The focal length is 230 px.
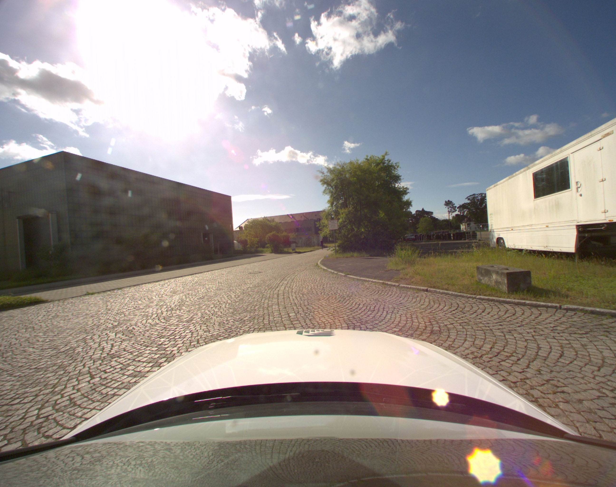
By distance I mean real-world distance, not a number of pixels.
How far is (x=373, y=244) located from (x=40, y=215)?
96.0 feet

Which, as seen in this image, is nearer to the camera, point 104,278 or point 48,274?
point 104,278

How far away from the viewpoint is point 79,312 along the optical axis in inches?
245

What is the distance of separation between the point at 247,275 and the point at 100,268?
13.1 m

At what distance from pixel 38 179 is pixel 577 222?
36132 mm

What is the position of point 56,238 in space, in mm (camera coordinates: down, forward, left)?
(-298, 20081, 22307)

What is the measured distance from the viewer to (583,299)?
4141 millimetres

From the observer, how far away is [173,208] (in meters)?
29.9

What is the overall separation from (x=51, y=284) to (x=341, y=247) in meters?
18.6

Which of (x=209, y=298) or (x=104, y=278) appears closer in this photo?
(x=209, y=298)

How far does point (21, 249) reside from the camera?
72.7 ft

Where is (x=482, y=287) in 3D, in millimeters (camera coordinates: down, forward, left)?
(1075, 5503, -4072)

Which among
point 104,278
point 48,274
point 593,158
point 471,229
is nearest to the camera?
point 593,158

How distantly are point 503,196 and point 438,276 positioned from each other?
7.68 meters

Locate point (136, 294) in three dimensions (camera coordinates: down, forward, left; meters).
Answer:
(1.89, 8.39, 6.39)

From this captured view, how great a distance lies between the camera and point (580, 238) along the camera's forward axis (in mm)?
7327

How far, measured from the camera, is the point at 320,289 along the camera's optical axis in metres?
7.18

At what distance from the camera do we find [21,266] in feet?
72.6

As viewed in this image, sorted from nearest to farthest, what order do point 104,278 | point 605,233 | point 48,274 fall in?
point 605,233 < point 104,278 < point 48,274

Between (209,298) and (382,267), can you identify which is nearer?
(209,298)

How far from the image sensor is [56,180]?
20312mm

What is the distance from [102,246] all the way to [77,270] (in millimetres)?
7804

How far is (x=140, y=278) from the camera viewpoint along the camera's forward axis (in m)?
13.1
